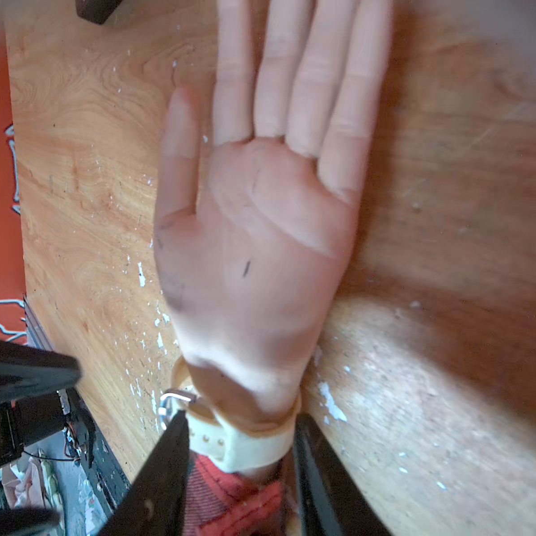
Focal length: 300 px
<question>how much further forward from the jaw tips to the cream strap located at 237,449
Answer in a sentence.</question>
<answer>Measured along the approach axis, the fingertips are short of the cream strap located at 237,449 by 0.7 centimeters.</answer>
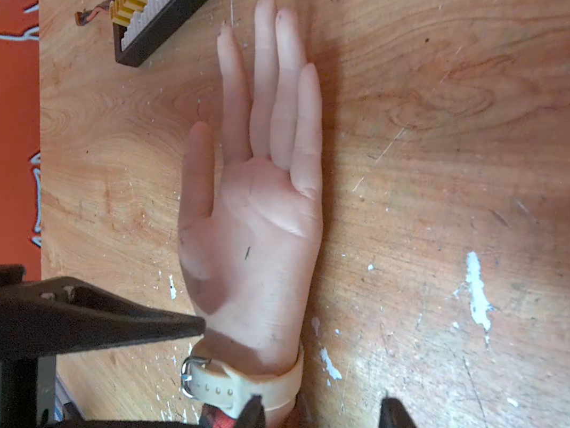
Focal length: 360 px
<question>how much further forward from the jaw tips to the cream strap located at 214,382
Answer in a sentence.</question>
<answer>Measured along the approach axis, the fingertips are short of the cream strap located at 214,382 by 6.2 centimeters.</answer>
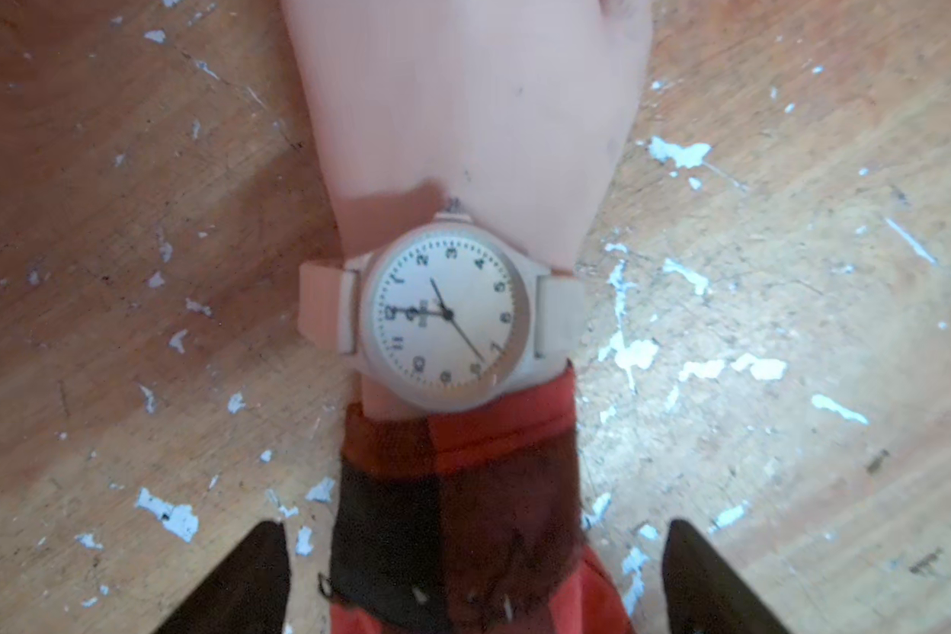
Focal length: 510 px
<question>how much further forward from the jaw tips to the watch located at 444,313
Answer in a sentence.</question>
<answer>Measured along the approach axis, the fingertips are short of the watch located at 444,313 by 2.0 centimeters.</answer>
